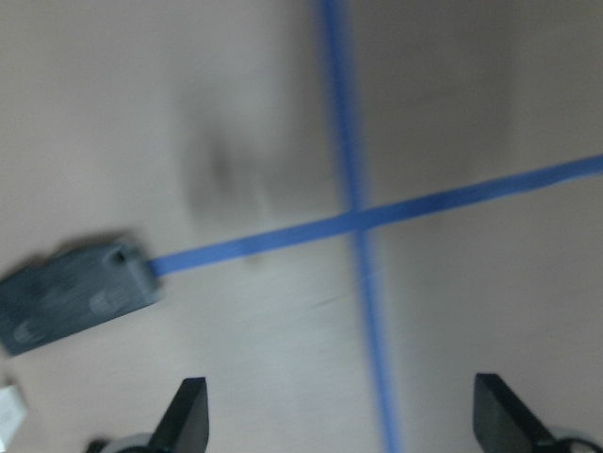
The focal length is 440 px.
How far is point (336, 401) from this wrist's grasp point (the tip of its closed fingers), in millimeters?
103

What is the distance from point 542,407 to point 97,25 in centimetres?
30.6

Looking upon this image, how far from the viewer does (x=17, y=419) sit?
0.763 feet

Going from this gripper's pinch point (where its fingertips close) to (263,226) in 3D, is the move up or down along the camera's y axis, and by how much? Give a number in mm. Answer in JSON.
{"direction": "up", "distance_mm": 59}

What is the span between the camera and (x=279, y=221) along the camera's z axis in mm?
211

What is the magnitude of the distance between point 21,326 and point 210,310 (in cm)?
9.2

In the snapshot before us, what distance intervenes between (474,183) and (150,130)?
5.94 inches

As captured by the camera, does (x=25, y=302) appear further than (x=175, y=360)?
No

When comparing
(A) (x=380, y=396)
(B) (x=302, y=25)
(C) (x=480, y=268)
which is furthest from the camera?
(A) (x=380, y=396)

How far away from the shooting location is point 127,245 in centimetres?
20.8

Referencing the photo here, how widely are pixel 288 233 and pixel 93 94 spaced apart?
0.10 metres

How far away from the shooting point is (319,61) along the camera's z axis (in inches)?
7.27

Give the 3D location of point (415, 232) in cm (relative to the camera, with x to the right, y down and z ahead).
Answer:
(5.5, 0.2, 21.6)

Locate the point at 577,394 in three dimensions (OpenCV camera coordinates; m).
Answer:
(0.162, 0.098, 0.258)

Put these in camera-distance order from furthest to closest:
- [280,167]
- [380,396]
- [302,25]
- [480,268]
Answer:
[380,396], [480,268], [280,167], [302,25]

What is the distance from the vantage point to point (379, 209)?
0.21m

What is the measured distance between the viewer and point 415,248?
0.22 meters

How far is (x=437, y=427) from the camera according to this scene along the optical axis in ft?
0.86

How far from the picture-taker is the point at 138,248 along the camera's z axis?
0.21m

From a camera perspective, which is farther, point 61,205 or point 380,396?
point 380,396

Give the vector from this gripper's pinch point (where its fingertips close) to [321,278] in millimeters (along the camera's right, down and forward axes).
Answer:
(-3, -32, 63)

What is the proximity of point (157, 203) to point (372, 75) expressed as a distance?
0.372ft

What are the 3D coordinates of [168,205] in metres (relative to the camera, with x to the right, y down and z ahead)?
(-0.064, -0.011, 0.206)

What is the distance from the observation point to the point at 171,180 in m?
0.20

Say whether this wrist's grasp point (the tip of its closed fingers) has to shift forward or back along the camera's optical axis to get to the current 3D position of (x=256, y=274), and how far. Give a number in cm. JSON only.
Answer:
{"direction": "forward", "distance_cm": 6.1}

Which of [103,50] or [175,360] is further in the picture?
[175,360]

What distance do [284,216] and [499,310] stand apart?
127 millimetres
